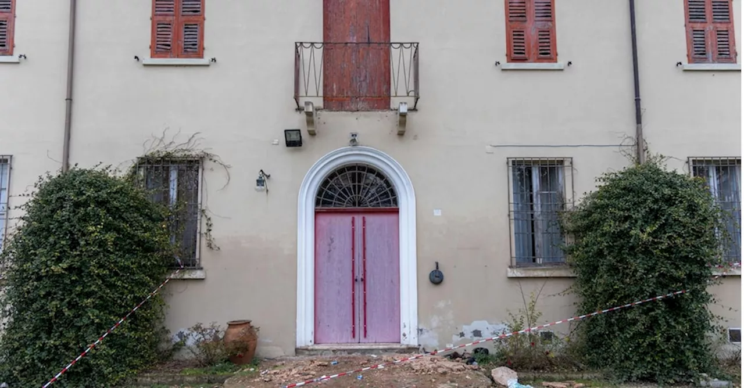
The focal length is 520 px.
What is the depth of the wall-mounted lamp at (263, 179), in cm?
774.8
